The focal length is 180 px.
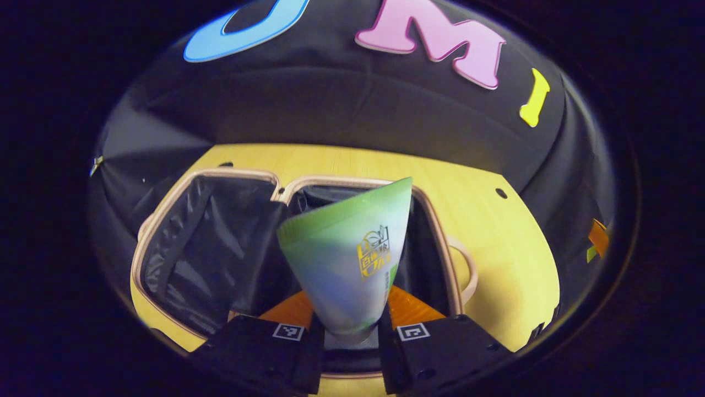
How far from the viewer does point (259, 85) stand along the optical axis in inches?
10.04

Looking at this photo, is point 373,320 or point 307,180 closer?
point 373,320

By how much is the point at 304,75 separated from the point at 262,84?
9.4 centimetres

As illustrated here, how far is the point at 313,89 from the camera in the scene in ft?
0.932

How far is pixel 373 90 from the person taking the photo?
0.294 metres

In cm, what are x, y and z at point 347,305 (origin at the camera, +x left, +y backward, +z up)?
(0.2, -6.5, -5.1)

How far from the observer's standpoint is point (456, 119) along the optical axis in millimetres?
337

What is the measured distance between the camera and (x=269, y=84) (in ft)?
0.850

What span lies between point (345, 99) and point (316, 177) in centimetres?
20.0

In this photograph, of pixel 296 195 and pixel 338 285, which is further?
pixel 296 195

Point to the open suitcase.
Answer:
(209, 248)

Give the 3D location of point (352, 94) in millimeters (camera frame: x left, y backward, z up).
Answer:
(-1, -301, 252)

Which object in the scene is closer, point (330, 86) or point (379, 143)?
point (330, 86)

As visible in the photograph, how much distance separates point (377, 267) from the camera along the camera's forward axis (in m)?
0.068

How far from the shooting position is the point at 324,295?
5.9 centimetres

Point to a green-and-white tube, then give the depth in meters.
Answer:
(350, 259), 0.058 meters

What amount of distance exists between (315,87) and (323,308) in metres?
0.388

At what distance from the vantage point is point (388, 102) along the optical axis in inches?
12.58
